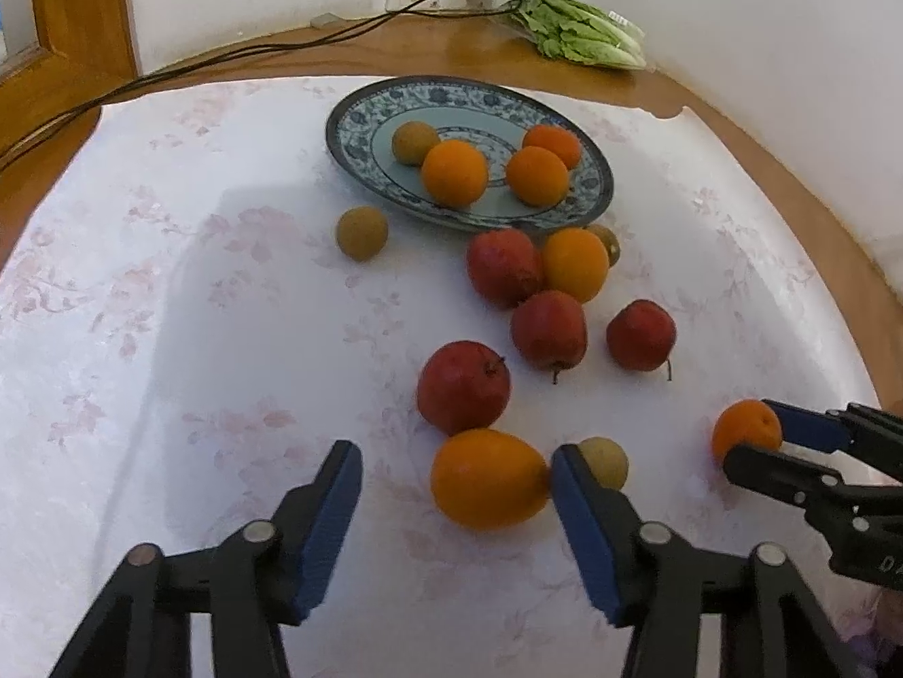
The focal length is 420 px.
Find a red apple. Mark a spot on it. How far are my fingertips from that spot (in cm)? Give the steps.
Where the fingertips would meet: pixel (452, 452), depth ≈ 13.1 cm
Red apple: pixel (464, 386), depth ≈ 12.9 cm
Ahead = object depth - fingertip depth = 12.9 - 13.1 = -0.2 cm
Right of the fingertips ≈ 0.4 cm
Down from the fingertips ≈ -2.1 cm
Distance = √(ahead² + right² + down²) = √((-0.2)² + 0.4² + (-2.1)²) = 2.1 cm
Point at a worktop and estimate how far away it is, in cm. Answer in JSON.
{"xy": [131, 356], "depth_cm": 13.5}
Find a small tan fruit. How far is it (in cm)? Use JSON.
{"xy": [603, 461], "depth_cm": 13.4}
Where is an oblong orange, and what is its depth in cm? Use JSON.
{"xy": [489, 478], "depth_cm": 11.3}
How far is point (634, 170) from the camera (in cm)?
28.0
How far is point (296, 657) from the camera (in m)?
0.096
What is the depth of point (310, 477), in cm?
13.0
